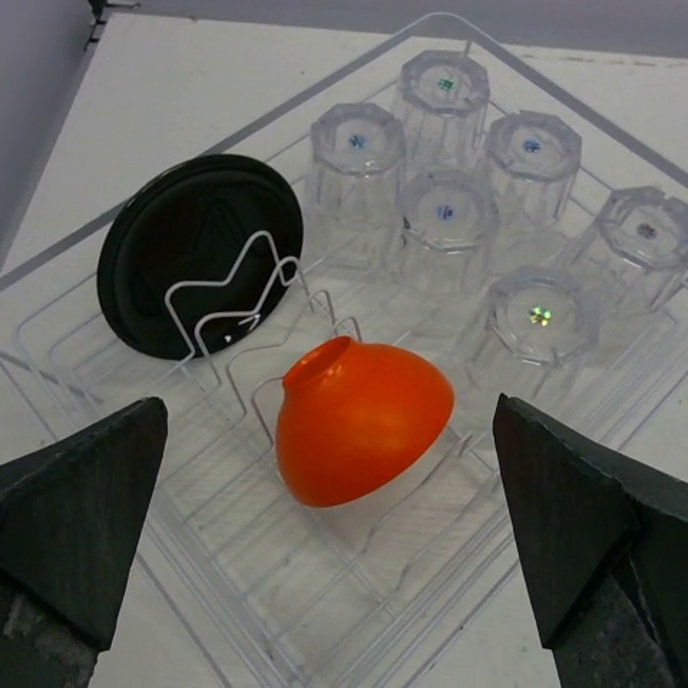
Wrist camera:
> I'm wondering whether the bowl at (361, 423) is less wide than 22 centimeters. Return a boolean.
True
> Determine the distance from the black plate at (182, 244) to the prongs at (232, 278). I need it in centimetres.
About 4.6 centimeters, straight-line.
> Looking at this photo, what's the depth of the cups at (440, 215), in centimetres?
Around 34.9 centimeters.
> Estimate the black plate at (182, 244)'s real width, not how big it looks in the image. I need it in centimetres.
I'd put it at 14.6 centimeters.
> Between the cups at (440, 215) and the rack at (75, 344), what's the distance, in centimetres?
approx 29.1 centimeters
